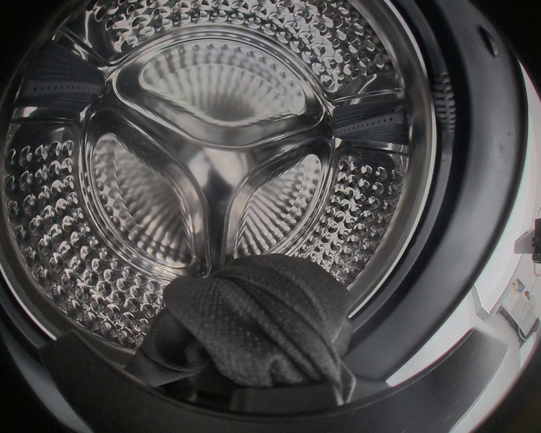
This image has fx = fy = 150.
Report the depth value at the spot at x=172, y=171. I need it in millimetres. 181
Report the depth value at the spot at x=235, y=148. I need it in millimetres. 199
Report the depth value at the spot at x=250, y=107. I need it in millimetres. 190
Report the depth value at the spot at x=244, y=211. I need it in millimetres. 254
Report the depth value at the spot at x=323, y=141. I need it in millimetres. 278
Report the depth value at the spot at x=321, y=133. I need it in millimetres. 270
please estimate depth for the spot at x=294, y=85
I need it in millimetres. 217
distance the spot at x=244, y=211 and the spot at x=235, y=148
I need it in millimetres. 105
